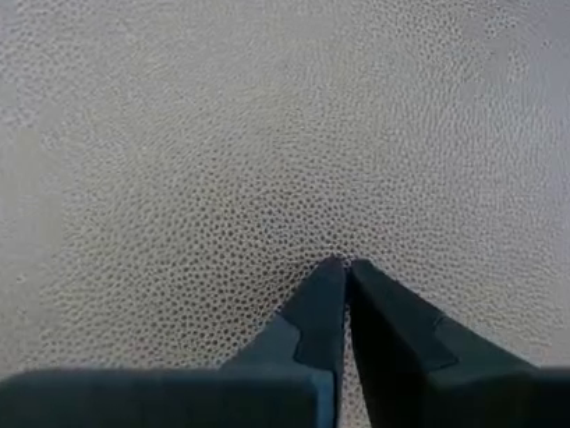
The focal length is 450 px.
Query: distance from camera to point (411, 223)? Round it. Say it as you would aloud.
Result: Eleven centimetres
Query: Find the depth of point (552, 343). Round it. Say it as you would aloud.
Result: Twelve centimetres
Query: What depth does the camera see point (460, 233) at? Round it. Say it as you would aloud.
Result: Eleven centimetres
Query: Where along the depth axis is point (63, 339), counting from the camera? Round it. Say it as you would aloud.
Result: Ten centimetres
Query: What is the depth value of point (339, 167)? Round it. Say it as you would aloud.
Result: Eleven centimetres
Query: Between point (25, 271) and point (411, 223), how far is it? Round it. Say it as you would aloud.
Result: Nine centimetres
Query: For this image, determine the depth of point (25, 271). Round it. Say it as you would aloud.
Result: Ten centimetres
